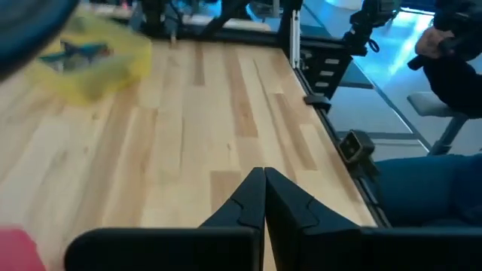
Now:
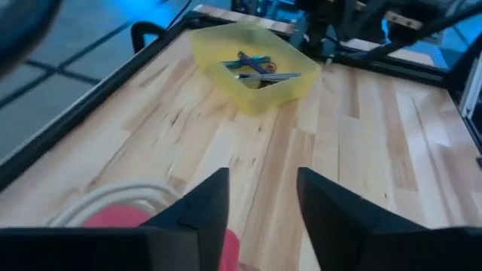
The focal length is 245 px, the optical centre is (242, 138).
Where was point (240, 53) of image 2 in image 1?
[63, 43]
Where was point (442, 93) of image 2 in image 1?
[278, 52]
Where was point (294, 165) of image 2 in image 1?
[135, 143]
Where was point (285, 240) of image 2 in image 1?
[123, 219]
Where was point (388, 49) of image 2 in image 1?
[223, 19]
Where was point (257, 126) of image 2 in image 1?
[90, 115]
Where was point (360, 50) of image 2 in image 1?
[200, 25]
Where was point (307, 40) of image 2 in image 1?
[145, 21]
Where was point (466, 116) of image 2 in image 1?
[295, 66]
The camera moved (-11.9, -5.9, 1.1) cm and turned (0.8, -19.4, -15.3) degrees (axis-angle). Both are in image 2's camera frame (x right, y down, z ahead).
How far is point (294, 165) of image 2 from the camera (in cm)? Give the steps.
Same point in image 1: (135, 143)
Lens distortion: small
With the camera's turn undone = (135, 143) rotated by (-0.8, 19.4, 15.3) degrees = (225, 130)
Parallax in x = 225 - 294 = -69 px
Pixels from centre = 225 - 242 = -17 px
Depth = (focal length * move right - pixels from centre * move ahead) / parallax = (245 * (-11.9) - (-17) * 1.1) / (-69) = (-2915.5 - (-18.7)) / (-69) = -2896.8 / (-69) = 42.0 cm
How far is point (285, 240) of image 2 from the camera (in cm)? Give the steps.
Same point in image 1: (123, 219)
Lens distortion: small
With the camera's turn undone = (123, 219) rotated by (-0.8, 19.4, 15.3) degrees = (198, 194)
Parallax in x = 198 - 285 = -87 px
Pixels from centre = 198 - 242 = -44 px
Depth = (focal length * move right - pixels from centre * move ahead) / parallax = (245 * (-11.9) - (-44) * 1.1) / (-87) = (-2915.5 - (-48.4)) / (-87) = -2867.1 / (-87) = 33.0 cm
